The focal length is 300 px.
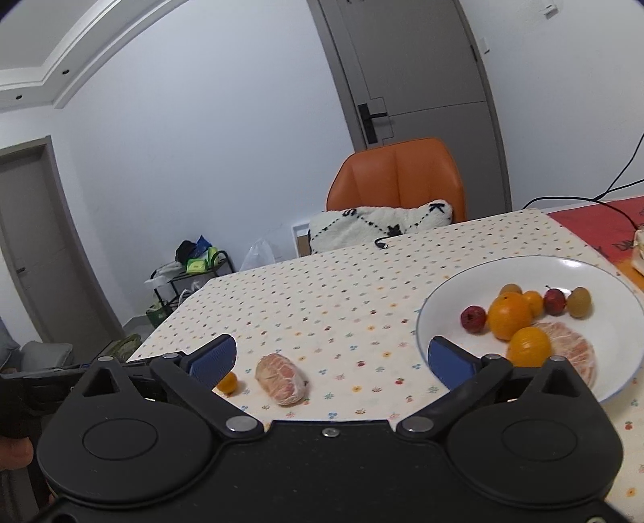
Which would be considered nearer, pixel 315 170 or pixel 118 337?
pixel 315 170

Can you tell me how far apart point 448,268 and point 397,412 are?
0.234 metres

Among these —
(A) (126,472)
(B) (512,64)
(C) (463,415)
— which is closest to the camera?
(A) (126,472)

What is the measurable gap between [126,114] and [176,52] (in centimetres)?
61.3

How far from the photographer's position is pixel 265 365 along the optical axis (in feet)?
0.915

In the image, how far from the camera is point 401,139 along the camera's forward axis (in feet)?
5.058

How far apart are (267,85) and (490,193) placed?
1.462m

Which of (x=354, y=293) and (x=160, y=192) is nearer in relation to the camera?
(x=354, y=293)

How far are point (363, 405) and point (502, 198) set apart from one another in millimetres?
1774

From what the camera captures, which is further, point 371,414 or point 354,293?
point 354,293

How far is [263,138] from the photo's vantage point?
1.644 meters

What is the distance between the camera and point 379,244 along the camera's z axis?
525 millimetres

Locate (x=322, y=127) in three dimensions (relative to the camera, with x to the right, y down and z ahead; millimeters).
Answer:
(-44, -784, 1580)

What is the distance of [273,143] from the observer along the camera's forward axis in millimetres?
1649

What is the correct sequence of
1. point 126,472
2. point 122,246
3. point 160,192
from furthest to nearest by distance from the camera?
point 122,246, point 160,192, point 126,472

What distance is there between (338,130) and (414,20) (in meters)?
0.833

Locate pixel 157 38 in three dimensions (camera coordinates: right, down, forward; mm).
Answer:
(-1215, -1604, 1391)

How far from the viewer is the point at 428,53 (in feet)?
4.283

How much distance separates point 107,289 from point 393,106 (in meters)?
2.747

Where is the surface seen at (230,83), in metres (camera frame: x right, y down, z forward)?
(-0.607, -1.111, 1.518)

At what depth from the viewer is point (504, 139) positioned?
4.590 feet

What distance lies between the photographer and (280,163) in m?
1.691

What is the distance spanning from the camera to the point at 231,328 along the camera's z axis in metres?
0.402
